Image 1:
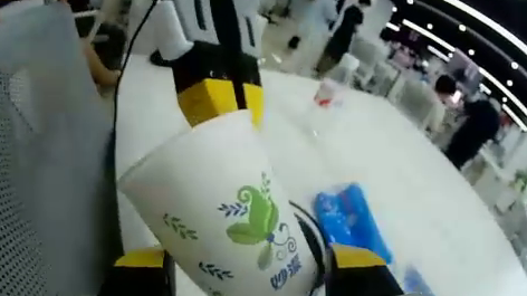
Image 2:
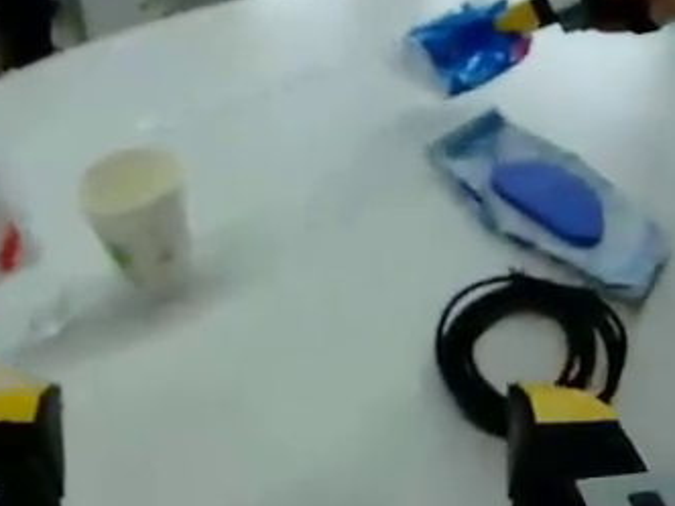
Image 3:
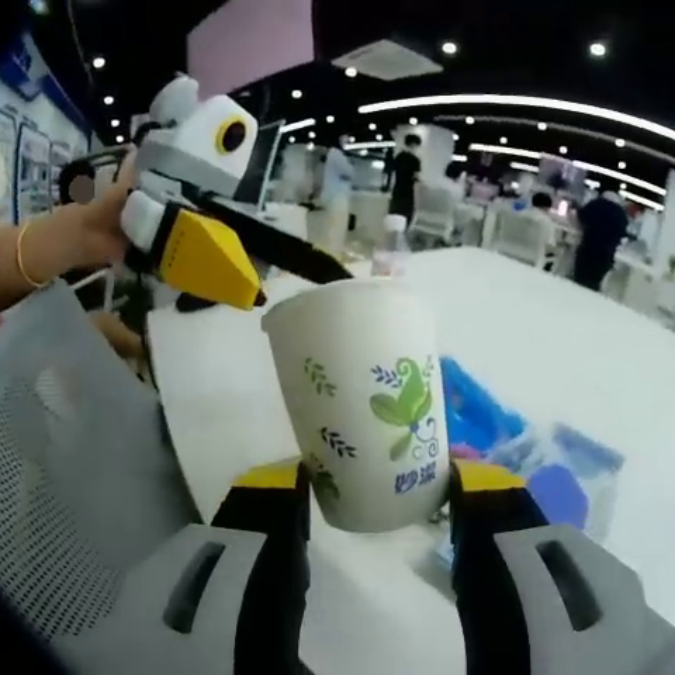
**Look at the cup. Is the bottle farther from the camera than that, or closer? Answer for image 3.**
farther

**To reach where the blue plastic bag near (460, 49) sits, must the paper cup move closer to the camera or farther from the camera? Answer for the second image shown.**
farther

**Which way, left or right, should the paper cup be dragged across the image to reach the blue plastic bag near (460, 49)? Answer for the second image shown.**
right

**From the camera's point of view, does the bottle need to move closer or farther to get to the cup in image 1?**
closer

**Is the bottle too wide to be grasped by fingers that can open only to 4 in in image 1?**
no

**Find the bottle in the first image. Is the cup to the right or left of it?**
left

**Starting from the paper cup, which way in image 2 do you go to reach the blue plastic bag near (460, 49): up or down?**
up

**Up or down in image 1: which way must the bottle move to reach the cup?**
down

